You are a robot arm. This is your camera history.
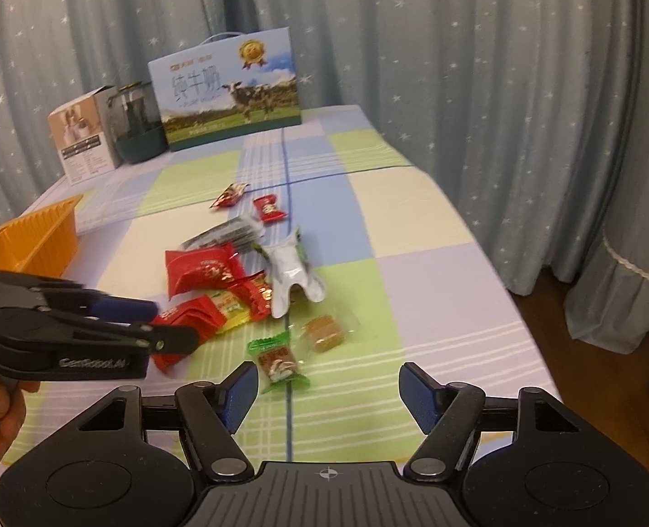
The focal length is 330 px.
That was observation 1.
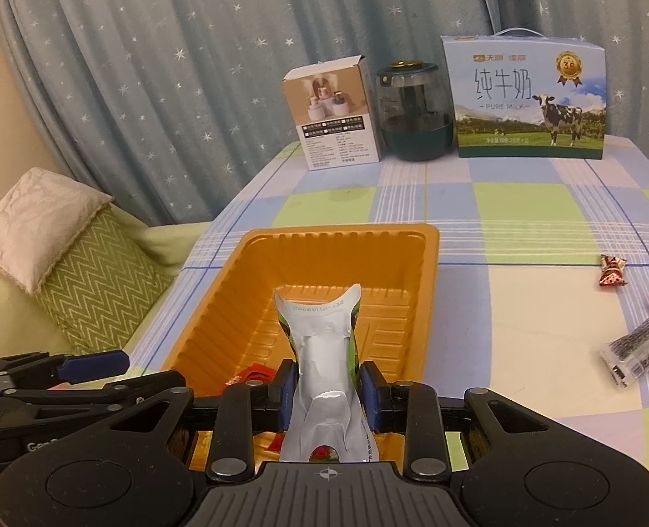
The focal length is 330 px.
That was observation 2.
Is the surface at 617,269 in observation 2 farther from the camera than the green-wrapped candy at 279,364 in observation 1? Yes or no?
Yes
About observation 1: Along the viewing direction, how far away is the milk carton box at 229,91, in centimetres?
57.4 cm
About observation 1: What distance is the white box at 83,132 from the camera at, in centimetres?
55.5 cm
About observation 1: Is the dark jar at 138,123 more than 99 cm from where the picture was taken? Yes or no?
No
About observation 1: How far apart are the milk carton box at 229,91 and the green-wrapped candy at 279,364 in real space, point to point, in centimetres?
56.1 cm
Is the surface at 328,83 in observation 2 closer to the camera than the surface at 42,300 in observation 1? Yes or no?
No
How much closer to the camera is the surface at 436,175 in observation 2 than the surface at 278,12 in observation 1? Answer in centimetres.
12.4 cm
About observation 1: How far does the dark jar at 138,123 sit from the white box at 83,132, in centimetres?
13.7 cm
